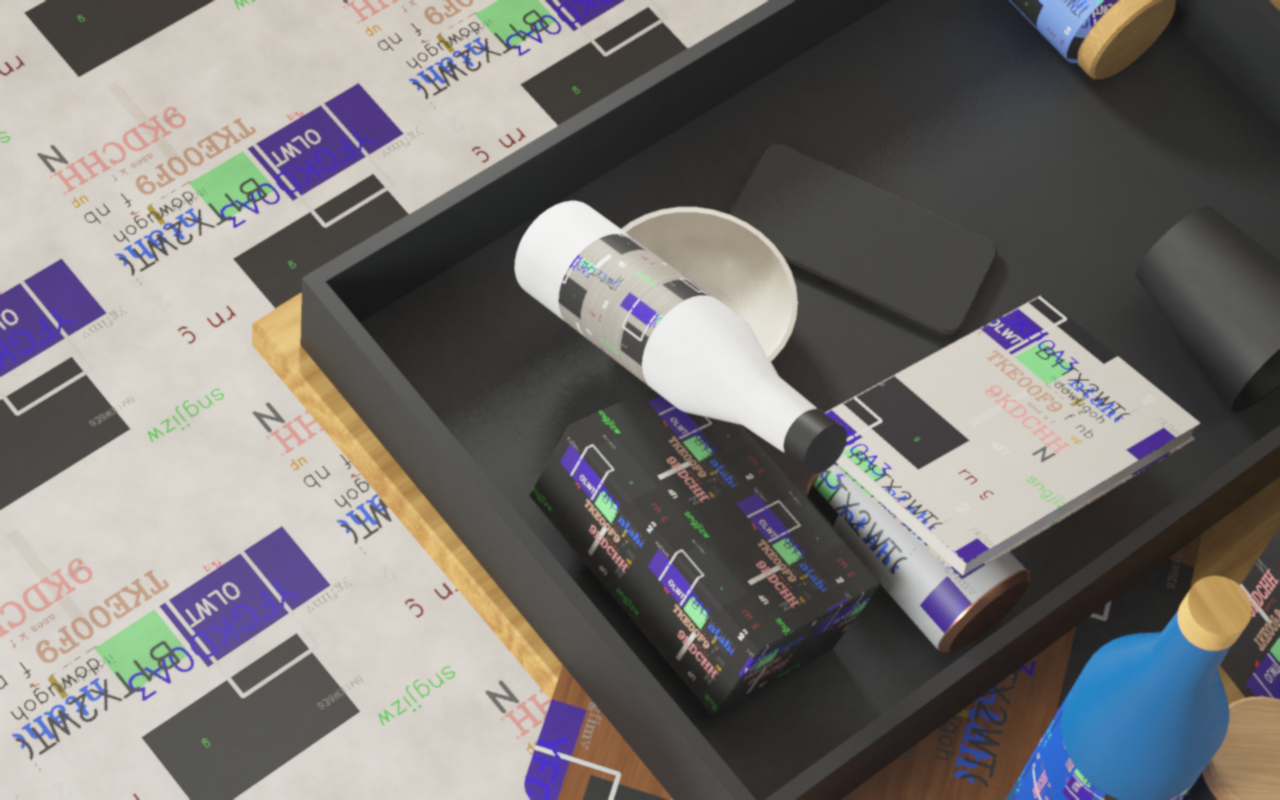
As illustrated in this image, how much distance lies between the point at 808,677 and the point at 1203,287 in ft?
1.074

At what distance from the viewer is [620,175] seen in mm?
1813

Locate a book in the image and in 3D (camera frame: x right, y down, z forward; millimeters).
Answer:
(1005, 435), at (202, 20, 1660)

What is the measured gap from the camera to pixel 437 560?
5.585 feet

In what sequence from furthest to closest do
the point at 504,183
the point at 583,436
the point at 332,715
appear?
1. the point at 332,715
2. the point at 504,183
3. the point at 583,436

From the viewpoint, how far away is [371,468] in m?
1.708

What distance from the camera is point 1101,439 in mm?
1665

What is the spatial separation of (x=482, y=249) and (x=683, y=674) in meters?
0.307

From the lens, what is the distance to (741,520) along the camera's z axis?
5.328ft

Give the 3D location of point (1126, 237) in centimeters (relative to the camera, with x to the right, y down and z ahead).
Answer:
(29.7, -9.9, 183.3)

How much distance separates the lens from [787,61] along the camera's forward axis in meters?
1.865

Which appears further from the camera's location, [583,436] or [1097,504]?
[1097,504]

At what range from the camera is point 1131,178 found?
185.5 cm

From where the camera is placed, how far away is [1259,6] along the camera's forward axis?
1839mm

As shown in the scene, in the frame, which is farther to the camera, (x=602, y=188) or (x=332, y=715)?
(x=332, y=715)

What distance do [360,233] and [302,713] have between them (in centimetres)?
49.9

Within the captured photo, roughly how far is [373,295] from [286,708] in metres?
0.980

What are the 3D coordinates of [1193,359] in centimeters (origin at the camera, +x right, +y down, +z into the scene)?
(33.1, -2.4, 179.6)
